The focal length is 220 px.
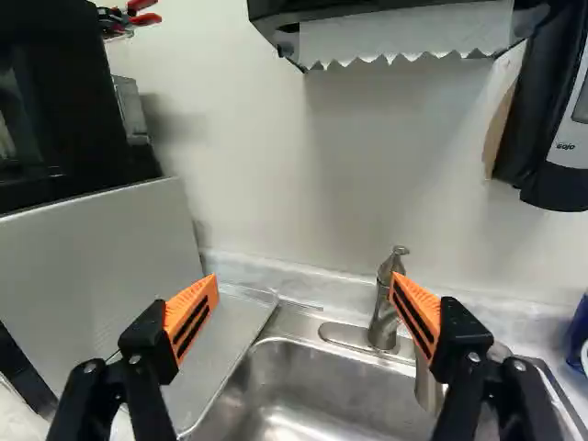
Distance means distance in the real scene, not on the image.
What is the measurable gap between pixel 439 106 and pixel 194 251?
615mm

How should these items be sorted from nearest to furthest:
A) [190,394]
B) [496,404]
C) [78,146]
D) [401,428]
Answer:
[496,404]
[78,146]
[190,394]
[401,428]

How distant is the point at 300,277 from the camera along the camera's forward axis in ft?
1.817

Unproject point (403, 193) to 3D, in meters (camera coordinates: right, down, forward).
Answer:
(0.201, -0.074, 0.435)

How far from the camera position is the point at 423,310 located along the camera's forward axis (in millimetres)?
130

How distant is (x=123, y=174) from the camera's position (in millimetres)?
408

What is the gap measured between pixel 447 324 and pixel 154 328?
14.8 centimetres

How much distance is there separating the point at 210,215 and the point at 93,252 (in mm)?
276

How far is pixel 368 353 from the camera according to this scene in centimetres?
42.7

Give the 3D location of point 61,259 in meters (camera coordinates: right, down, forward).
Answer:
(-0.356, 0.042, 0.315)

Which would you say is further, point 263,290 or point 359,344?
point 263,290

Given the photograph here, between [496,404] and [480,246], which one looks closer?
[496,404]

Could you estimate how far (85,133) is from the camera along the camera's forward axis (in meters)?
0.341

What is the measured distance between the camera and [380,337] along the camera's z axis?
16.52 inches

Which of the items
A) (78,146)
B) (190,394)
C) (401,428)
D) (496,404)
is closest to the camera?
(496,404)

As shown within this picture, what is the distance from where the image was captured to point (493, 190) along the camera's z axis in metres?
0.388

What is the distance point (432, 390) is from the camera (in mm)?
209

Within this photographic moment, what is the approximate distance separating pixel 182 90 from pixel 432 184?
1.889ft

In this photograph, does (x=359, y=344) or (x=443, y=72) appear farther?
(x=359, y=344)

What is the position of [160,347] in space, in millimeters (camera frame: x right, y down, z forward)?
(-72, 60, 111)

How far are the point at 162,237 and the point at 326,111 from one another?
0.432m

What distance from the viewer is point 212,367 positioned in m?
0.416

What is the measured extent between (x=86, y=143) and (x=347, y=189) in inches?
18.18
